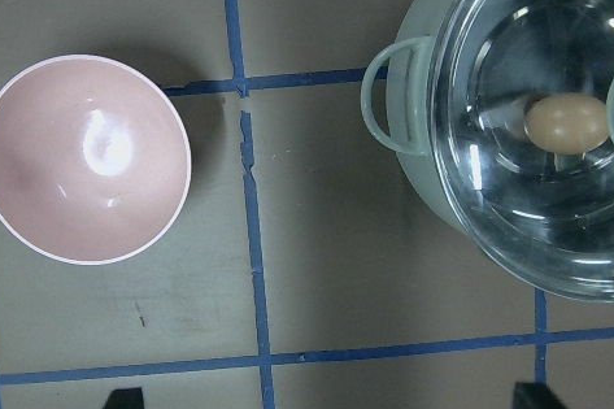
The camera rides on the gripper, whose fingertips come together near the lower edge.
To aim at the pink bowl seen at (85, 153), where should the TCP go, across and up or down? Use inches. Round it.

7 left and 2 up

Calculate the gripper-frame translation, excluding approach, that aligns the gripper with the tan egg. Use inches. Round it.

7 right and 3 up

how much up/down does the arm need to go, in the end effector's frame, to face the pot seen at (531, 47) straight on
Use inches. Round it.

5 up

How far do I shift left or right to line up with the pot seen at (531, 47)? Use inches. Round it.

7 right

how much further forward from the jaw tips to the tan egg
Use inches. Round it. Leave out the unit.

10

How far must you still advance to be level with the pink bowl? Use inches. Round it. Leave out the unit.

13

